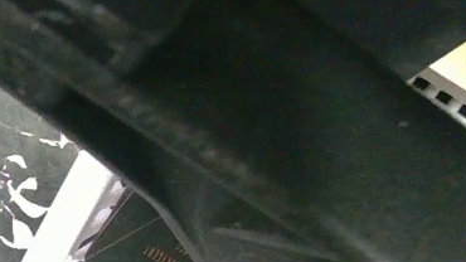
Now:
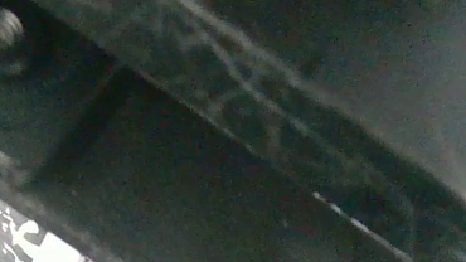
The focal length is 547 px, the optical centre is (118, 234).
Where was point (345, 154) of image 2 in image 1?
moved
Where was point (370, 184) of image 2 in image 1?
moved
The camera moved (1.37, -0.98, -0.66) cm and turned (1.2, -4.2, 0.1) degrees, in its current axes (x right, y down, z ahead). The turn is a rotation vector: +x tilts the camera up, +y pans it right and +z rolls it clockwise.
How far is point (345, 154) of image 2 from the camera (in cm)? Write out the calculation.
In image 1: it moved, so can't triangulate
Depth ≈ 4.2 cm
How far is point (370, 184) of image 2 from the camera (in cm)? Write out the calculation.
In image 1: it moved, so can't triangulate
Depth ≈ 4.3 cm
